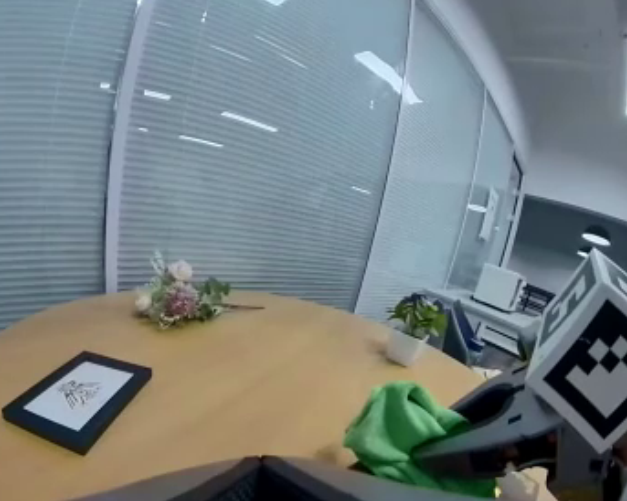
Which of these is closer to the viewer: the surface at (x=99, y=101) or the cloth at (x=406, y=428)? cloth at (x=406, y=428)
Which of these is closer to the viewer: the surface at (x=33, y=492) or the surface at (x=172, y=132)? surface at (x=33, y=492)
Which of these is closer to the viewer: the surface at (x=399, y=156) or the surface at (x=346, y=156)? surface at (x=346, y=156)
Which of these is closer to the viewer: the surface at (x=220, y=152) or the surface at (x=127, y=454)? surface at (x=127, y=454)
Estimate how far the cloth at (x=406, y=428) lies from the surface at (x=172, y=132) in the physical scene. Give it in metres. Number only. 0.83
